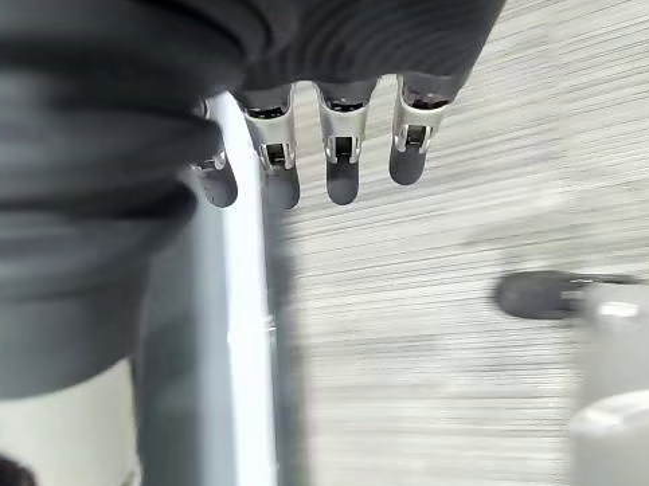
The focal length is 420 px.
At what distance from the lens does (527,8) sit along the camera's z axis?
22.34 inches

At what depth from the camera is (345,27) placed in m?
0.074

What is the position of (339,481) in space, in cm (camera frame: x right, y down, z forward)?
(2.3, 36.1, 64.1)

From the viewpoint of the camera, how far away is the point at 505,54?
574 millimetres

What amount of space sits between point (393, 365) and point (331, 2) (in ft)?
1.964

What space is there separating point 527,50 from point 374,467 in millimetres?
626

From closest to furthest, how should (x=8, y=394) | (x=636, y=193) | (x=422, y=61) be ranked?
(x=8, y=394) < (x=422, y=61) < (x=636, y=193)

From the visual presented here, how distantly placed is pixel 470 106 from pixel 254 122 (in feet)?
1.682

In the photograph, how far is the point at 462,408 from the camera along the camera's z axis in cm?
58.4

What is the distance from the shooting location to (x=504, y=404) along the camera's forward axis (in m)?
0.565

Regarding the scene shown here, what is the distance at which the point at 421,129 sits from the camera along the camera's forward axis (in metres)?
0.154

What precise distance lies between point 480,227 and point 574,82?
0.220 metres

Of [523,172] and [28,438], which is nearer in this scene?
[28,438]

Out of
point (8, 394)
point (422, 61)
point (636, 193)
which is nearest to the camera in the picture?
point (8, 394)

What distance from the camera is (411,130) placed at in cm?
15.5

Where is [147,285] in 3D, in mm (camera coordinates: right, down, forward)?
(-29, 7, 71)

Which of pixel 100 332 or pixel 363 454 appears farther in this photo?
pixel 363 454

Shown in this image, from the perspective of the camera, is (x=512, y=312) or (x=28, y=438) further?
(x=512, y=312)

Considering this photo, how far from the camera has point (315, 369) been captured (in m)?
0.660

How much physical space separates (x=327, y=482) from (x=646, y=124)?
2.172 feet

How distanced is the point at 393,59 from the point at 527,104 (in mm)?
565

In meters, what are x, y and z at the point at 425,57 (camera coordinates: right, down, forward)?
(0.020, -0.036, 0.083)

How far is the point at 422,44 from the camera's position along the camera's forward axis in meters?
0.079
